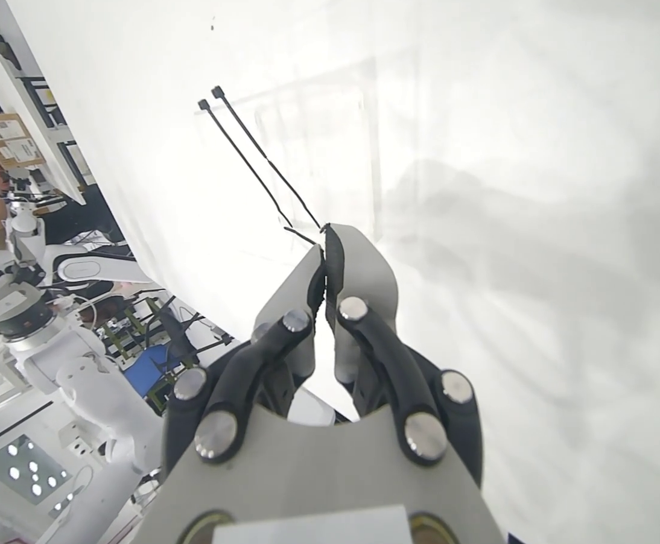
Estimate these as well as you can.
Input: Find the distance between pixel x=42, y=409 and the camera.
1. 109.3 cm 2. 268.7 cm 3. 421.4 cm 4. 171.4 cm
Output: 3. 421.4 cm
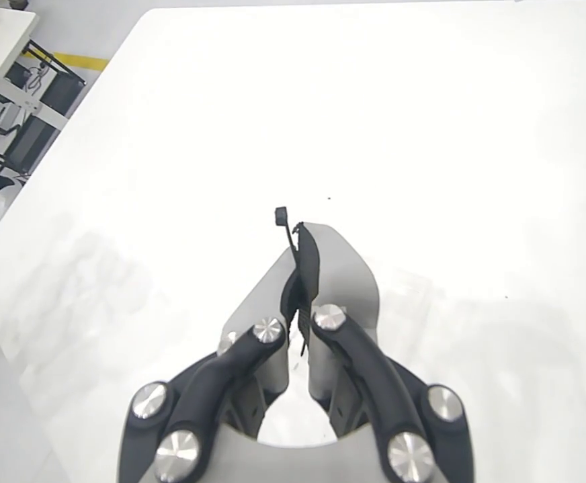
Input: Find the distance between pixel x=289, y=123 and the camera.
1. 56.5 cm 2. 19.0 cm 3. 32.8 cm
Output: 3. 32.8 cm
